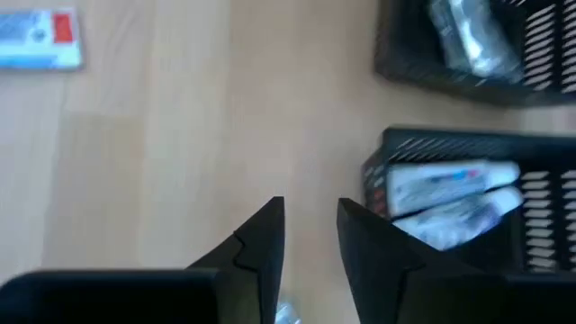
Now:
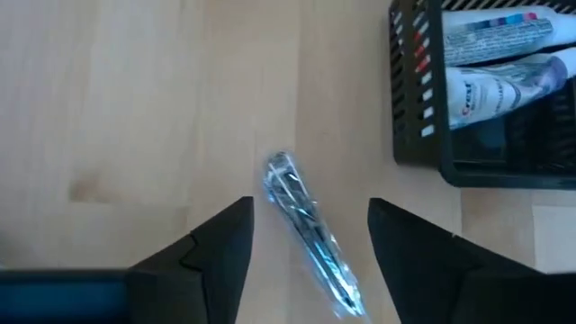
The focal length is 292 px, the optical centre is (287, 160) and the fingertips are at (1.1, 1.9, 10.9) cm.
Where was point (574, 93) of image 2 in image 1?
[511, 228]
